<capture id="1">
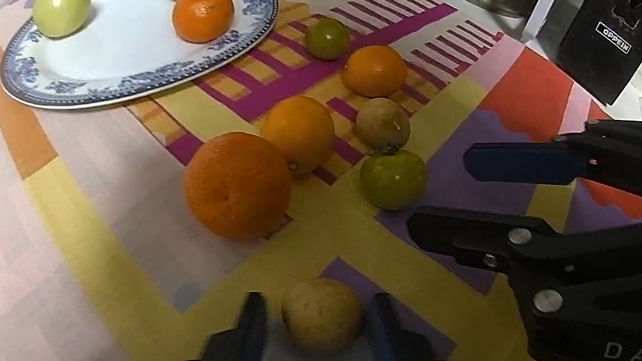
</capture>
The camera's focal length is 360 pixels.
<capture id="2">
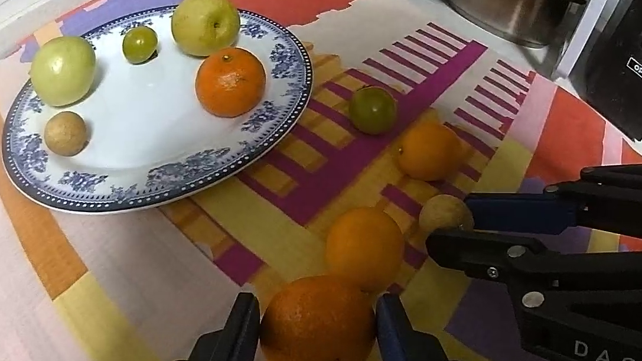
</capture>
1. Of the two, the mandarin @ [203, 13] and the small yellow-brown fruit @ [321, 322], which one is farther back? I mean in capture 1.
The mandarin is the farther one.
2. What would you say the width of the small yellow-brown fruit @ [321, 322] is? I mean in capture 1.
2.6 cm or so.
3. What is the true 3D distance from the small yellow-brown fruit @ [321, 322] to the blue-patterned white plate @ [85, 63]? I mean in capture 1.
Approximately 22.4 cm.
